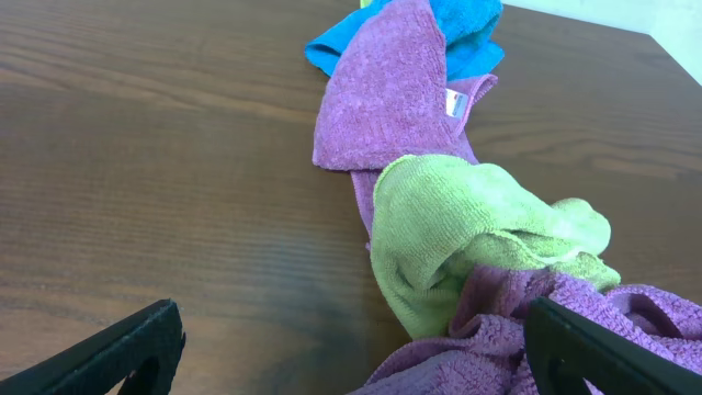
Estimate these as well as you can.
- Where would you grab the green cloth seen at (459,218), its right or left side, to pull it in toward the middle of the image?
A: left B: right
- A
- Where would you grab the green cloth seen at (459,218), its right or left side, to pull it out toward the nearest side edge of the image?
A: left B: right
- B
